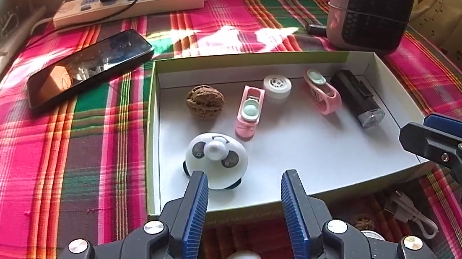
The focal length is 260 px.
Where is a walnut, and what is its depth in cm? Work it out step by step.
Location: (205, 101)
Edge pixels: (187, 94), (222, 109)
Size in the image = √((222 − 187)² + (109 − 94)²) = 38 px
True size ≈ 3.2 cm
Depth = focal length × true size ÷ size in the image = 260 × 3.2 ÷ 38 = 21.9 cm
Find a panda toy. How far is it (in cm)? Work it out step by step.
Location: (216, 160)
Edge pixels: (186, 148), (244, 173)
Size in the image = √((244 − 186)² + (173 − 148)²) = 63 px
True size ≈ 4.5 cm
Depth = focal length × true size ÷ size in the image = 260 × 4.5 ÷ 63 = 18.6 cm
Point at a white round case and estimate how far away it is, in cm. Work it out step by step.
Location: (277, 86)
Edge pixels: (264, 88), (291, 88)
Size in the image = 291 − 264 = 27 px
True size ≈ 2.5 cm
Depth = focal length × true size ÷ size in the image = 260 × 2.5 ÷ 27 = 24.1 cm
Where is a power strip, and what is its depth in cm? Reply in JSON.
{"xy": [178, 0], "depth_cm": 36.3}
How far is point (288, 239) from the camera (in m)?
0.160
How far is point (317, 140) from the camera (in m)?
0.219
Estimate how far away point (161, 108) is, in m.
0.228
